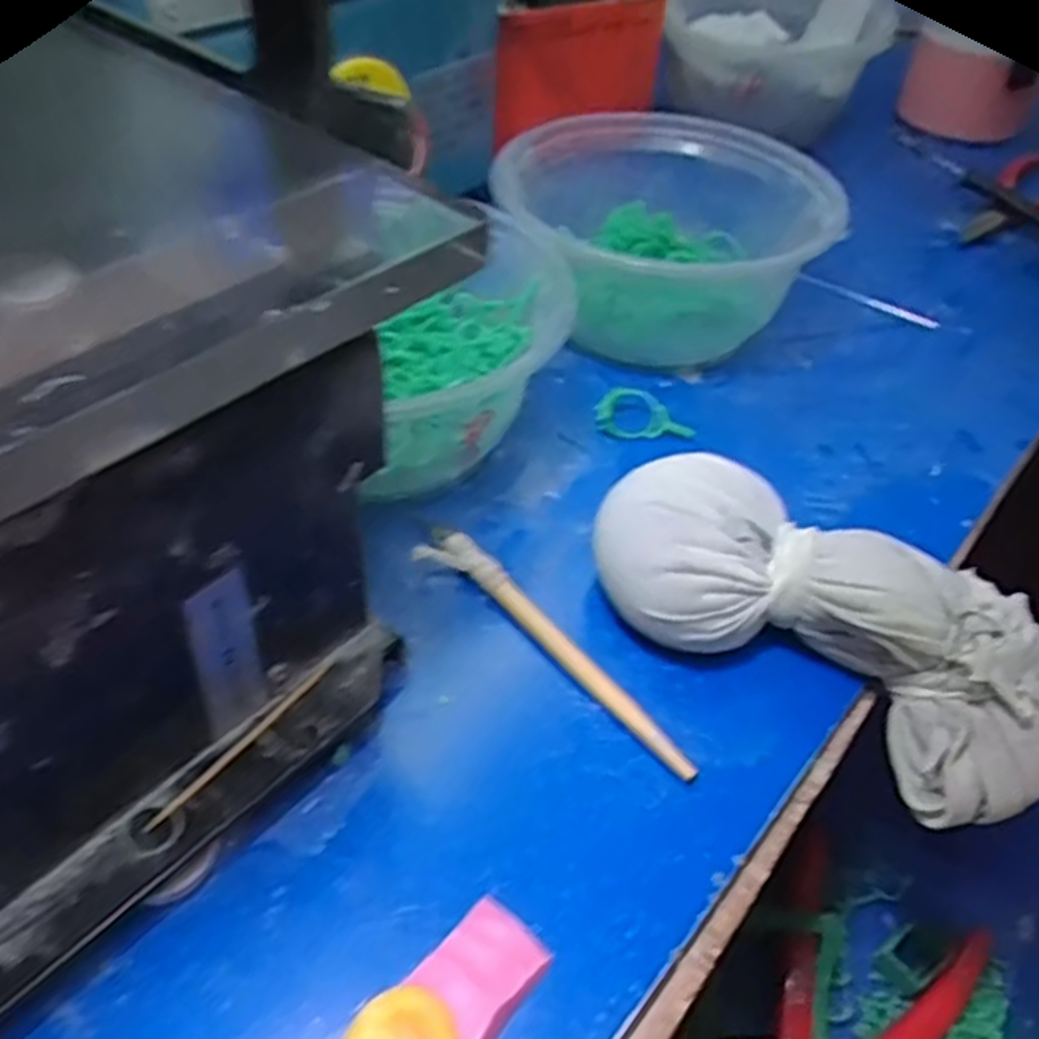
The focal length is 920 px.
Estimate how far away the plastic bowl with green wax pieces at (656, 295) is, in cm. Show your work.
Endpoints: (493, 198), (848, 198)
Real span ~ 14.9 cm
Span in pixels = 848 - 493 = 355 px
Depth = focal length * real span / span in pixels = 920 * 14.9 / 355 = 38.6 cm
